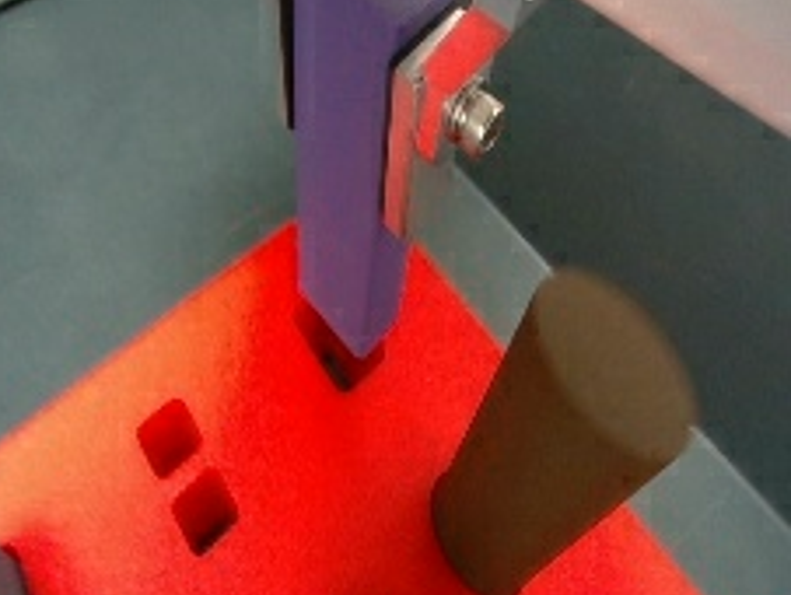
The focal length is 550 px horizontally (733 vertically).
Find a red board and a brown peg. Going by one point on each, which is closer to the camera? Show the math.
Red board: pixel (281, 498), depth ≈ 19.2 cm
Brown peg: pixel (586, 404), depth ≈ 10.2 cm
Comparison: 10.2 < 19.2
Closer: brown peg
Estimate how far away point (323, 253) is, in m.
0.185
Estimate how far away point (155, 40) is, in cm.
37.0
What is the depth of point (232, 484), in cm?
19.2
